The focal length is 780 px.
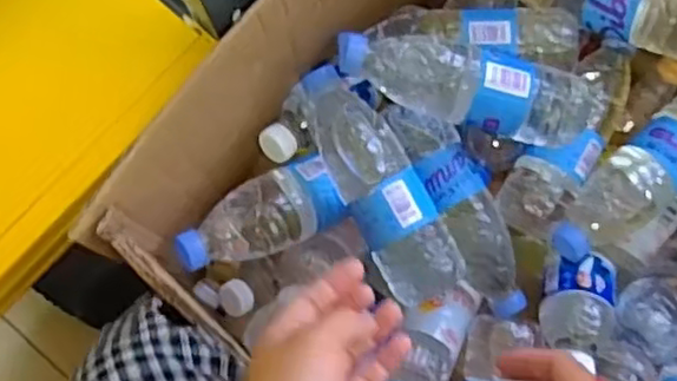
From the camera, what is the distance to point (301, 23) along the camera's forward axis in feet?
2.01

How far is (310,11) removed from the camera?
611 mm

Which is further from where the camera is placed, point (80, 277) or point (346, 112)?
point (80, 277)

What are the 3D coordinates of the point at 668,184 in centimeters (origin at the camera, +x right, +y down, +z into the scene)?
(28.3, -0.5, 65.1)

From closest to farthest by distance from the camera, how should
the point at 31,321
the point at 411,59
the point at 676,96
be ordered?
1. the point at 411,59
2. the point at 676,96
3. the point at 31,321

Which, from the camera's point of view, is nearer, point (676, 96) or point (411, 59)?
point (411, 59)

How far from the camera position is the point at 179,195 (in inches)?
24.91

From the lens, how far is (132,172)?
533 mm

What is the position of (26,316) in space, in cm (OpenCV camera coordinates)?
(-35.9, 14.6, 91.7)

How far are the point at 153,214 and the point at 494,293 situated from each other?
296 mm

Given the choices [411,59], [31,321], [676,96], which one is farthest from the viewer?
[31,321]

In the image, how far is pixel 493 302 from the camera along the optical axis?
0.67 metres

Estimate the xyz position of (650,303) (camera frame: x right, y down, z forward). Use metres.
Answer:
(0.273, 0.099, 0.663)

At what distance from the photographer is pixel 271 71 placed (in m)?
0.63

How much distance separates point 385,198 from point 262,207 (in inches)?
4.23

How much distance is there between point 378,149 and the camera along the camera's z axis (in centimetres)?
62.8

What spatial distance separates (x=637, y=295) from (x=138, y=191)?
431 mm

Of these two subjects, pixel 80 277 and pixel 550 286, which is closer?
pixel 550 286

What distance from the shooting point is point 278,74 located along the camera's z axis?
646mm

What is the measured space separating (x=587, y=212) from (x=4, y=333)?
66.3cm

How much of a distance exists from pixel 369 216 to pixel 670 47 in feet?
0.98

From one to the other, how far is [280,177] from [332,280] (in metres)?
0.25

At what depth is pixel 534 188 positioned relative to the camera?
68.2 cm
